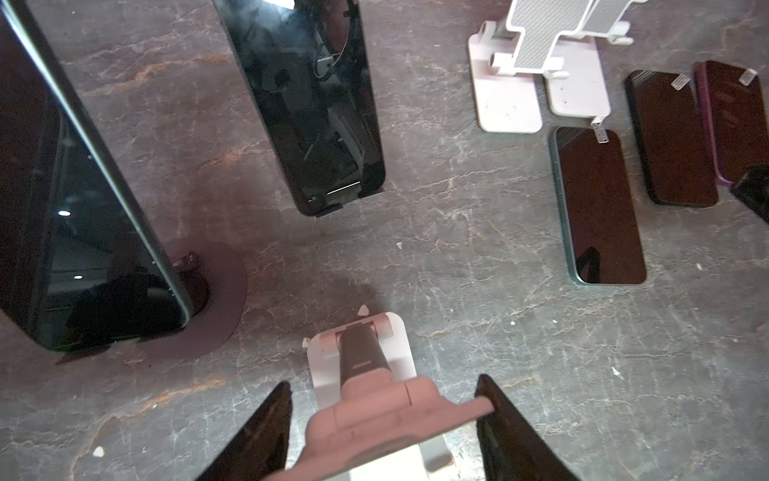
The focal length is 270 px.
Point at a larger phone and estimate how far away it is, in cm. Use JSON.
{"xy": [297, 42], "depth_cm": 14.5}
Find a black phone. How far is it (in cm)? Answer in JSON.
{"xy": [602, 239], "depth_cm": 24.8}
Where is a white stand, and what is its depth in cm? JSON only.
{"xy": [506, 95], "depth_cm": 27.5}
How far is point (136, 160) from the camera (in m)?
0.225
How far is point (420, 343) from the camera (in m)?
0.216
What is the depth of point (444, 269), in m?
0.233
